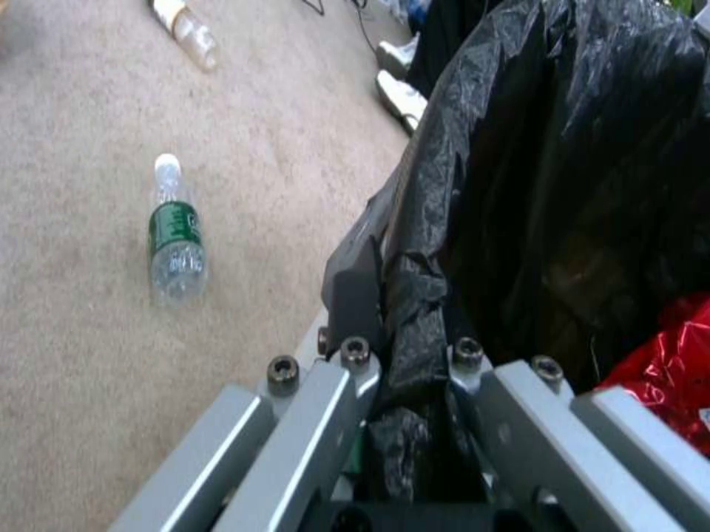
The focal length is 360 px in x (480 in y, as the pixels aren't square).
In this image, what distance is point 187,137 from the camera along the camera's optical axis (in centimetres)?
60.5

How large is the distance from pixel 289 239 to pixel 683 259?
0.533 metres

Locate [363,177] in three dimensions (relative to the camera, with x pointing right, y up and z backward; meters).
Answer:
(0.022, 0.168, -0.935)

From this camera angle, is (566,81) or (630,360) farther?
(630,360)

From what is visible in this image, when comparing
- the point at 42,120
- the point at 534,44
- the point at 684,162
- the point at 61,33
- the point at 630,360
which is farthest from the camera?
the point at 61,33

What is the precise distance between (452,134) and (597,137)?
9.0cm

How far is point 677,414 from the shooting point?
182 millimetres

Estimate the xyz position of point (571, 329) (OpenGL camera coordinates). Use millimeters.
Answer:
(129, -29, -214)

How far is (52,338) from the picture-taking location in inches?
13.66

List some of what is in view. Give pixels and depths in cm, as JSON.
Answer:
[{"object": "bin", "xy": [562, 170], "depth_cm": 17.3}]

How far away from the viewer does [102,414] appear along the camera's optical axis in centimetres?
34.2

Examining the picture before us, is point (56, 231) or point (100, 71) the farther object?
point (100, 71)

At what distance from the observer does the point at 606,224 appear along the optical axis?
0.194m

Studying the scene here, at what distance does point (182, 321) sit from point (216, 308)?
4.7cm

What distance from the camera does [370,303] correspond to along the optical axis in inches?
4.48

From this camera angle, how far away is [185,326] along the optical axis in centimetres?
43.7

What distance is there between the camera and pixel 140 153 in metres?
0.525

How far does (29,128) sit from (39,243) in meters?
0.138
